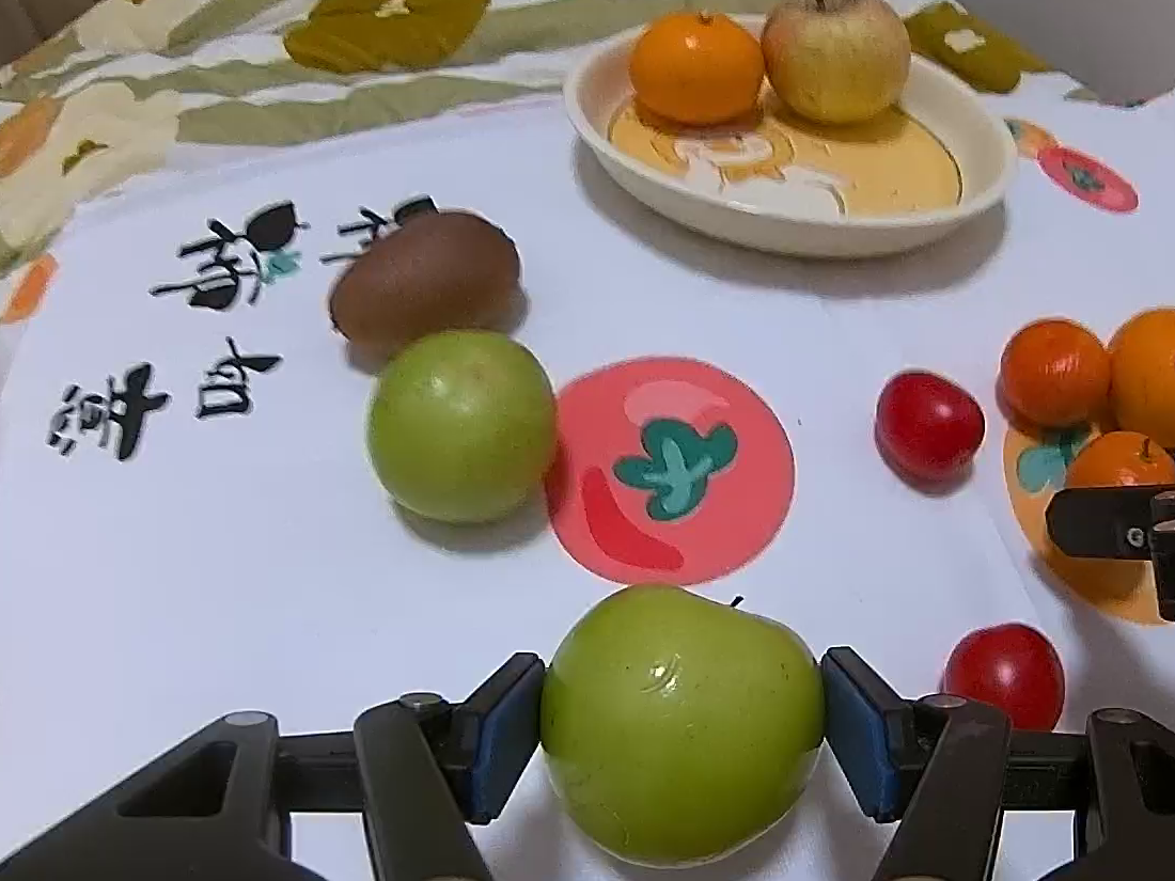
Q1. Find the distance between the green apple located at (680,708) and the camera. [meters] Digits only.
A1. 0.122

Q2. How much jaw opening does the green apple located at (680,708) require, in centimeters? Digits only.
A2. 4.8

